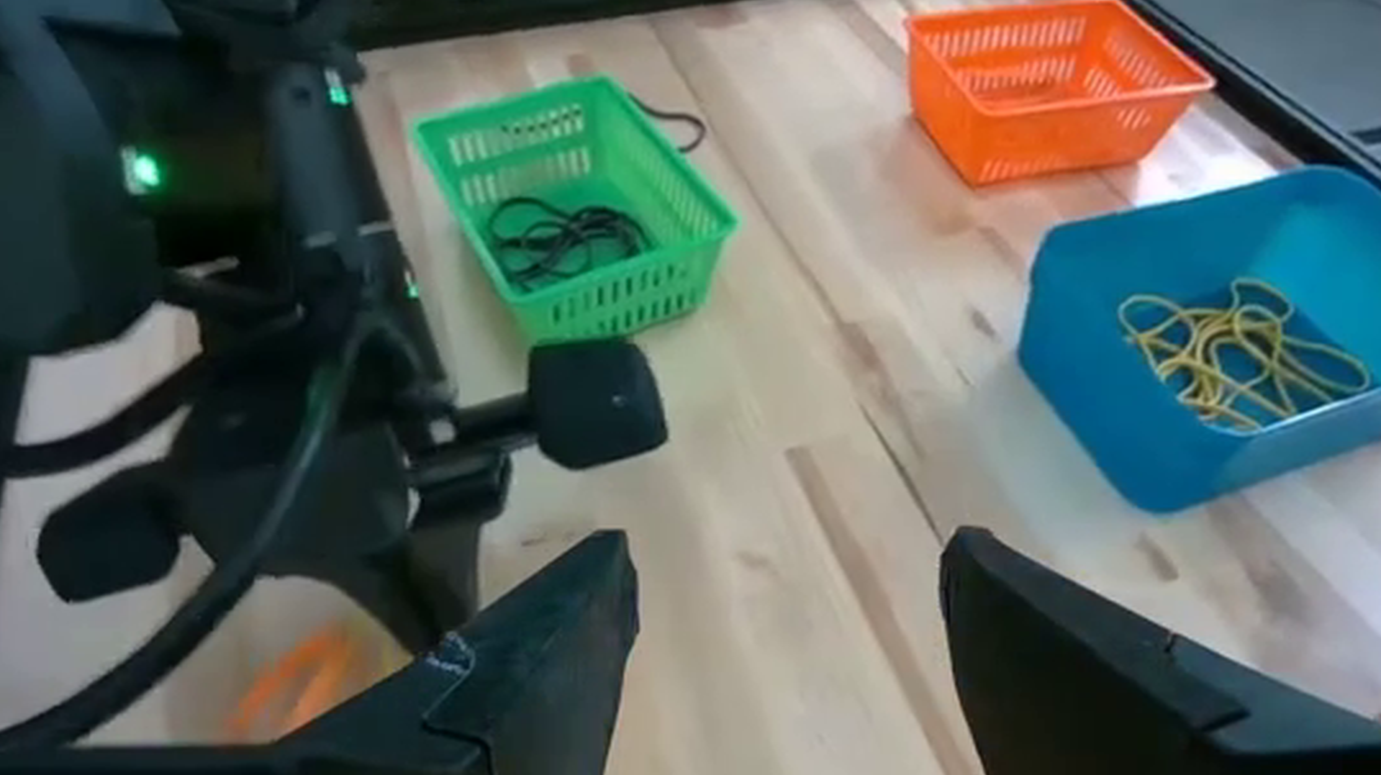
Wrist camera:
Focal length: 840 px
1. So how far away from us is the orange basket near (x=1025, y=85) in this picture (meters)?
0.562 m.
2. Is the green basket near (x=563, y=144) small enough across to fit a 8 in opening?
Yes.
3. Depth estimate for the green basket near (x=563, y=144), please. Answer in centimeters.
46.9 cm.
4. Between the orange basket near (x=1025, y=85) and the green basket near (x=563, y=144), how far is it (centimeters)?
31.6 cm.
